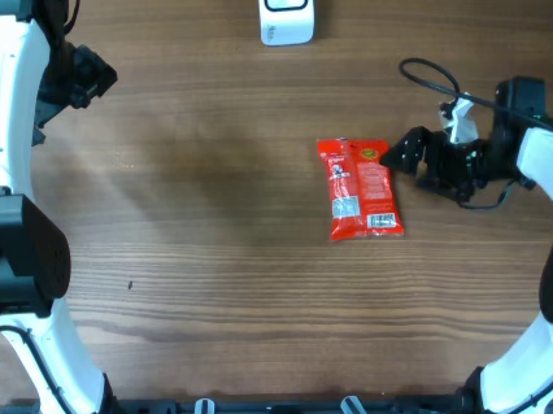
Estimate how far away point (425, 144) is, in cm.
82.6
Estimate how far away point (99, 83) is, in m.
0.734
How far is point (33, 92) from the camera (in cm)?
54.6
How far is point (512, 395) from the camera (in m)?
0.630
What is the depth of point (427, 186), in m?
0.928
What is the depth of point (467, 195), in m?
0.860
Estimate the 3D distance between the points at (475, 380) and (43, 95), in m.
0.613
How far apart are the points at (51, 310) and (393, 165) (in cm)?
51.9
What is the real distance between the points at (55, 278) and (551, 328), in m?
0.444
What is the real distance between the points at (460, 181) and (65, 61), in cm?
53.6
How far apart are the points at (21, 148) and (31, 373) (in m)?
0.244
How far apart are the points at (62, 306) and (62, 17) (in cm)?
29.3
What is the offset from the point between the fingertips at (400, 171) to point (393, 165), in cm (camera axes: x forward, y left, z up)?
-6.2, 2.4, 0.6
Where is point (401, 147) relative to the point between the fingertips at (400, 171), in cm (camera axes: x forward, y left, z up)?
-6.1, 1.3, 3.2
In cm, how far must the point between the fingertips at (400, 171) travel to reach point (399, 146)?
7.1
